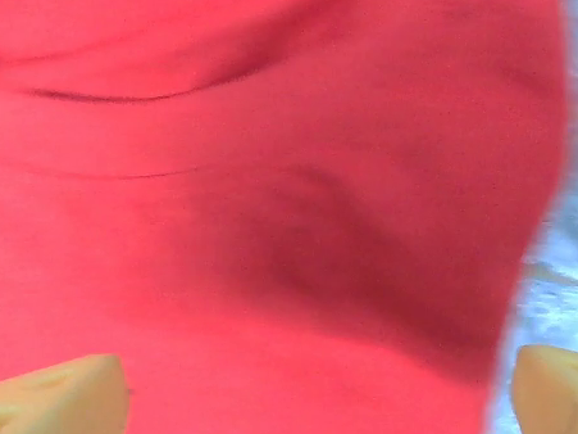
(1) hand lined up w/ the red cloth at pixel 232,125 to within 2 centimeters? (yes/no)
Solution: No.
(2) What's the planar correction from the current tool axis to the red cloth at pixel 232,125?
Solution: Left 2.4 centimeters and up 2.6 centimeters.
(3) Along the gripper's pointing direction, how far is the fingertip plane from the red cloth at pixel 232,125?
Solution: About 6.7 centimeters.
